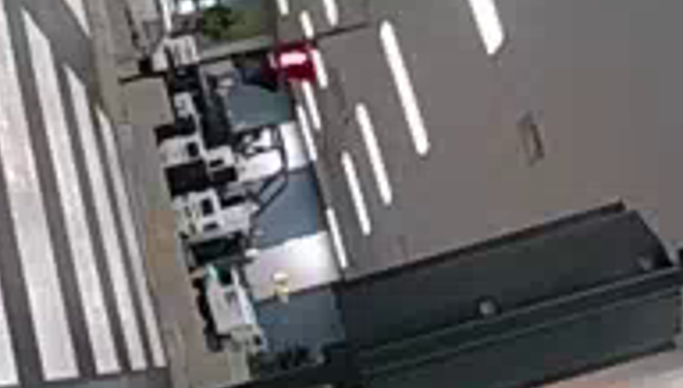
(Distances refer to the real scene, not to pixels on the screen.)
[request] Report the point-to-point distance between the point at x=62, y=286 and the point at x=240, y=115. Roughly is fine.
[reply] 19 ft
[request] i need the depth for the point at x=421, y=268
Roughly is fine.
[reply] 6 ft
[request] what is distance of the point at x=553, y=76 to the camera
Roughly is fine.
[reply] 14 ft
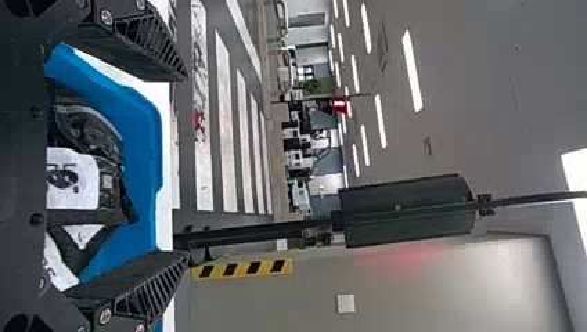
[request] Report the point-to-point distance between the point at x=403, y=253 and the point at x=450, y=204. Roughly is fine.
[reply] 3 ft
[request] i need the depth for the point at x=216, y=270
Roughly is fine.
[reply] 8 ft
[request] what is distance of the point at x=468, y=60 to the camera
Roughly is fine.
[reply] 10 ft
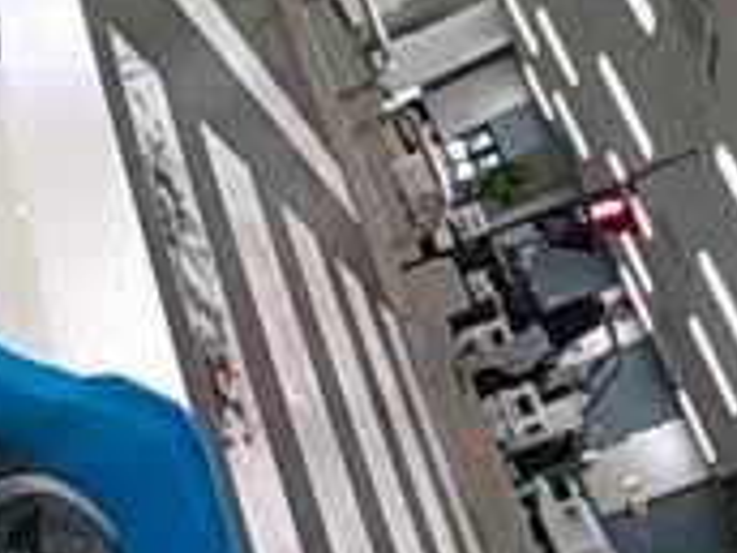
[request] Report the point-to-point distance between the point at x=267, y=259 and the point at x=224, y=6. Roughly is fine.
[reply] 8 ft
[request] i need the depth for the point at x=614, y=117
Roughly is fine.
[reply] 27 ft
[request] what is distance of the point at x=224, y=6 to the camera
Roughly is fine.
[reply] 19 ft
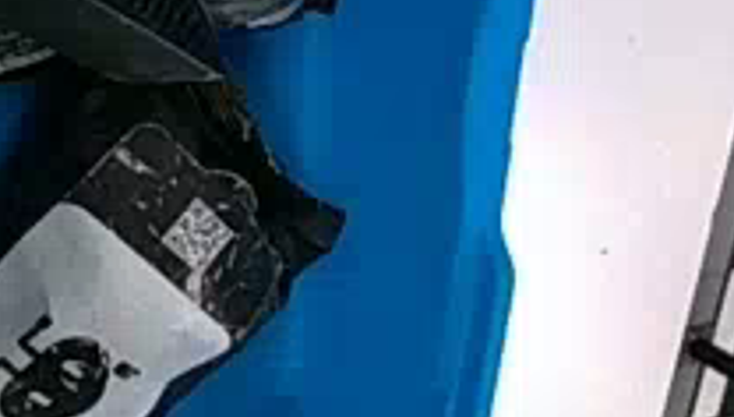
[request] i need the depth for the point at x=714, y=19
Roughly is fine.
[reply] 1 ft
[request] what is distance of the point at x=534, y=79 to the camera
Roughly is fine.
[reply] 1 ft
